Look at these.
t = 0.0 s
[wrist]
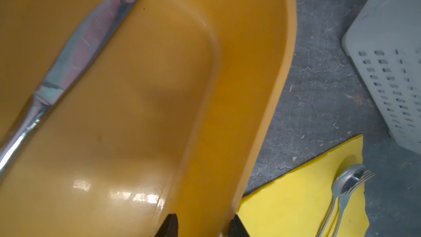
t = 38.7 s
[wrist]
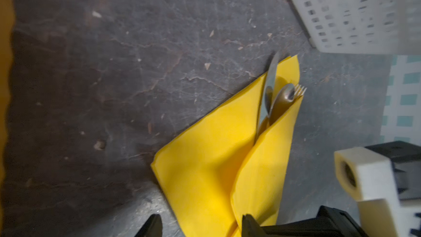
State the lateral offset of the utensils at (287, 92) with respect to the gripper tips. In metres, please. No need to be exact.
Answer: I'd say 0.10 m to the right.
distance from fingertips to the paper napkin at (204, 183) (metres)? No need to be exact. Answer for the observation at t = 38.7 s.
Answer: The paper napkin at (204, 183) is 0.04 m away.
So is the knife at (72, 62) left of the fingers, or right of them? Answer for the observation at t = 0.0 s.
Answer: Going by the photo, left.
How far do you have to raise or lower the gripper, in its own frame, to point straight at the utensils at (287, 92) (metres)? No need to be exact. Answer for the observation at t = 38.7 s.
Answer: Moving 0.05 m up aligns it.
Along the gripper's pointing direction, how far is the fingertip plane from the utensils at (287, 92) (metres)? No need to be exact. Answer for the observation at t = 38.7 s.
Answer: 0.11 m more.
